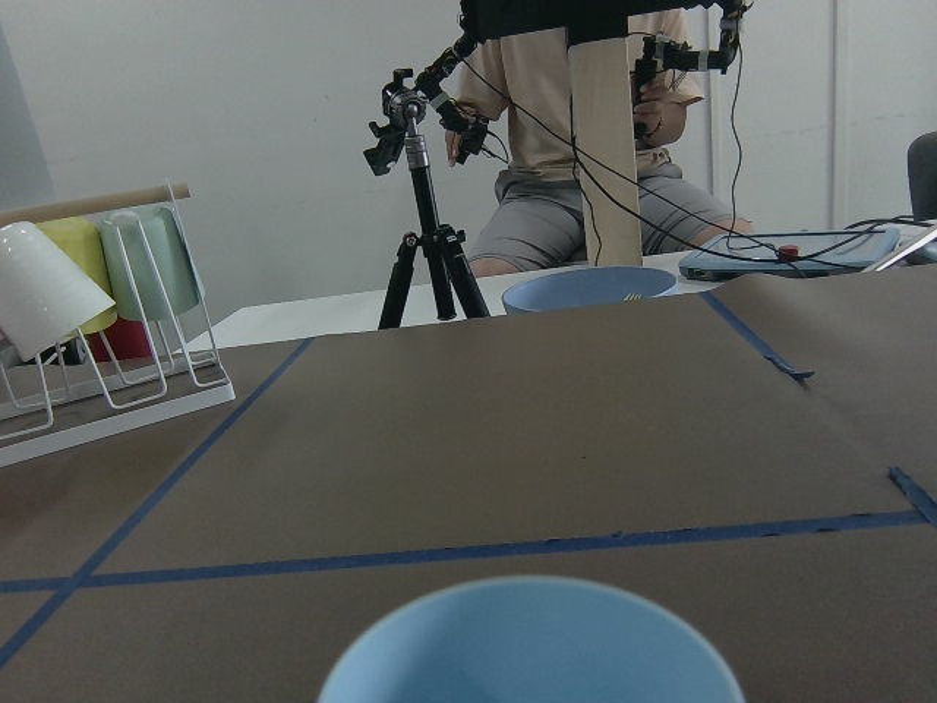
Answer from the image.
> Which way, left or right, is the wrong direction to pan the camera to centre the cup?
right
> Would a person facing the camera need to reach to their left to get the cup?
no
